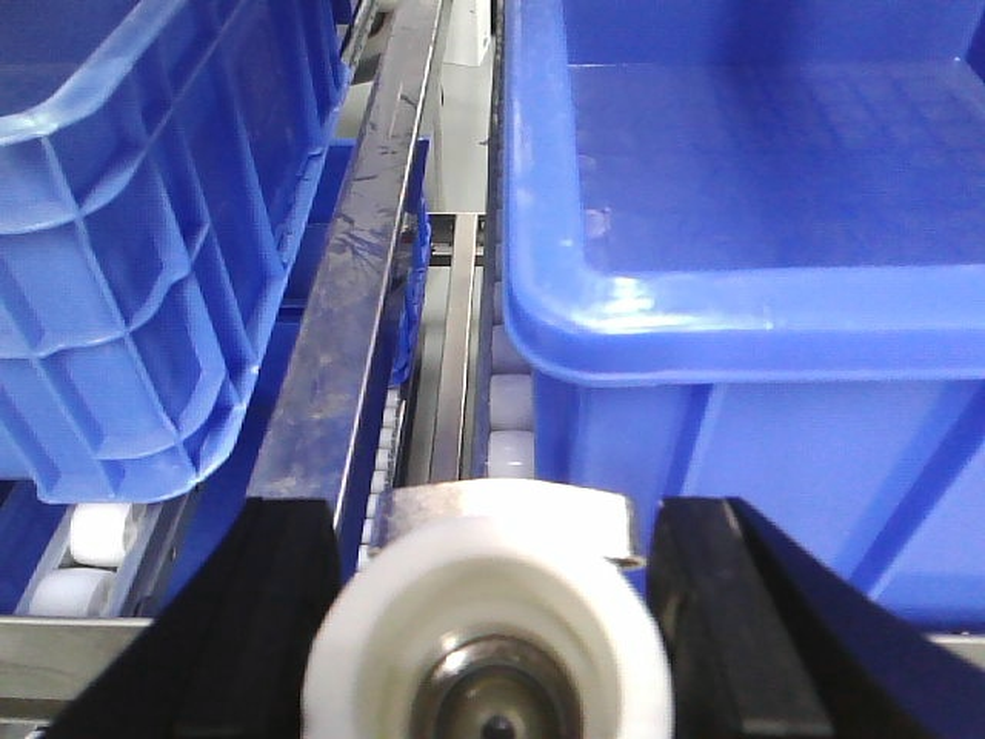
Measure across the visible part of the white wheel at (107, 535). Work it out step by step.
Real size ≈ 2.9 cm
Edges: (70, 535), (134, 535)
Apparent size = 134 - 70 = 64 px
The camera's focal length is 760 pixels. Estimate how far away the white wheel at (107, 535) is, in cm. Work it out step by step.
Depth = focal length * real size / apparent size = 760 * 2.9 / 64 = 34.4 cm
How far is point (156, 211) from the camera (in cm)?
26.7
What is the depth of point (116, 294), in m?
0.250
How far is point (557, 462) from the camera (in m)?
0.217
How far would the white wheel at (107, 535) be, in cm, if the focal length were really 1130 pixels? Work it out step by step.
Depth = focal length * real size / apparent size = 1130 * 2.9 / 64 = 51.2 cm
